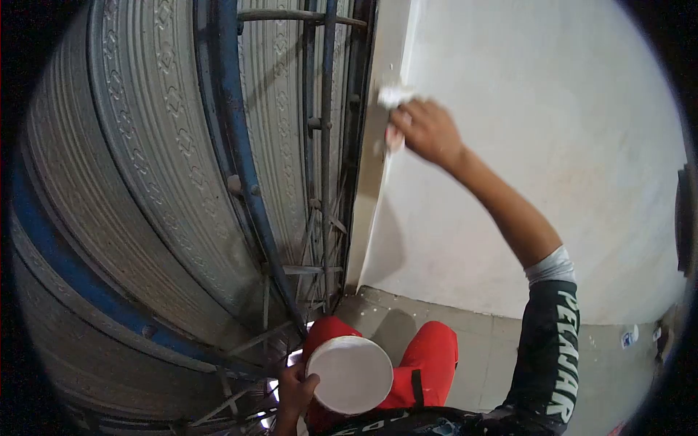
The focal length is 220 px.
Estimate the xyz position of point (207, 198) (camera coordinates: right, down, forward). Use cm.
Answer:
(-15.4, -2.4, 20.0)

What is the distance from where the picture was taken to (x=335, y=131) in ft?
1.46

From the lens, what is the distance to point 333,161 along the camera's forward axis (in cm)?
50.0

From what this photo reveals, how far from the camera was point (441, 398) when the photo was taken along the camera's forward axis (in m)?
0.44

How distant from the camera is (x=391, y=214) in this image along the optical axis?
67.7 cm

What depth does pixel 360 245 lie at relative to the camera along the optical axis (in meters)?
0.72

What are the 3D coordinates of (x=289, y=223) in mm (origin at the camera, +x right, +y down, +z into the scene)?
(-126, 6, 438)

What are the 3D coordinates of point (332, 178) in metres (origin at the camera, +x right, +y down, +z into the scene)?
(-0.049, -0.102, 0.533)

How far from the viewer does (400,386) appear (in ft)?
1.62

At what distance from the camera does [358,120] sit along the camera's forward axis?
41.5 cm

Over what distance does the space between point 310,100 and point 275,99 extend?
0.162ft

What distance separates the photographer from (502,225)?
0.898ft

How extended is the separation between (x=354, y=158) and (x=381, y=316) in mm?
740

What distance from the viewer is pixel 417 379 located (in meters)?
0.49
